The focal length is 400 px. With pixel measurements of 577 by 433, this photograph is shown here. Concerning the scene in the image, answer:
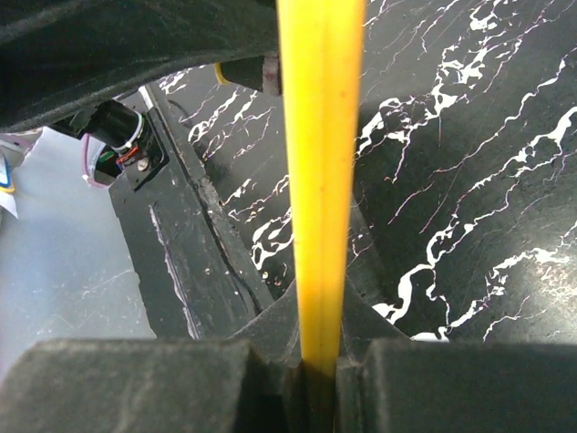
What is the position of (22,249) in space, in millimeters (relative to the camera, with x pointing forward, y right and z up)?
(705, -445, -55)

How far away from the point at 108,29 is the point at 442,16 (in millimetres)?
381

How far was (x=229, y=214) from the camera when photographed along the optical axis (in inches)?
17.81

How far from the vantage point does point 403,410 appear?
0.099 feet

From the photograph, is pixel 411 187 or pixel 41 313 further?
pixel 41 313

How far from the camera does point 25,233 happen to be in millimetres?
719

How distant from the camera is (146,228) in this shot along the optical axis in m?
0.529

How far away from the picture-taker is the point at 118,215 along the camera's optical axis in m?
0.576

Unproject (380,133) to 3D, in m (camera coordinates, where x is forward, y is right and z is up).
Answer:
(0.373, 0.089, 0.080)

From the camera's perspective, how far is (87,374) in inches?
1.35

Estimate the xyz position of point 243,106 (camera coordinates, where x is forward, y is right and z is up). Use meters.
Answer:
(0.501, -0.054, 0.137)

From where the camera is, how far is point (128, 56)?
0.095 meters

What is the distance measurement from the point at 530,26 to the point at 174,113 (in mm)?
455

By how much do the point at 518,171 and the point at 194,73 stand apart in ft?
1.531

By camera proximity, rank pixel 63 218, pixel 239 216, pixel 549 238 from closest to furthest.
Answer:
1. pixel 549 238
2. pixel 239 216
3. pixel 63 218

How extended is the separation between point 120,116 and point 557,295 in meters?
0.557

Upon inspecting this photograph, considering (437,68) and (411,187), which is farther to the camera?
(437,68)

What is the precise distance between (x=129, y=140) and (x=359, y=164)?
36.5cm

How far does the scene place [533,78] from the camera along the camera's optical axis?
305 millimetres

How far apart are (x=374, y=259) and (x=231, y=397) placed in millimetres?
312

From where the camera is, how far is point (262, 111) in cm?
47.9

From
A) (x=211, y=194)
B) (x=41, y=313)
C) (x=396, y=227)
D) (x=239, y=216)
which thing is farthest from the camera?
(x=41, y=313)

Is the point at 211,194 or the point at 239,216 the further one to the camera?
the point at 211,194
